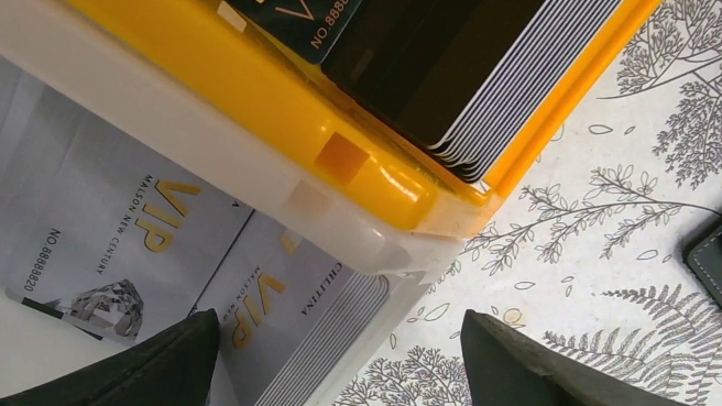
Identify whether the card holder at pixel (709, 262) is left or right of the gripper in the image. Reply in plain English.
Answer:
Relative to my fingers, the card holder at pixel (709, 262) is on my right.
In this picture, how far from the camera is the card holder at pixel (709, 262), in cm? Reply in plain English.
Answer:
From where the picture was taken, the card holder at pixel (709, 262) is about 18.6 centimetres away.
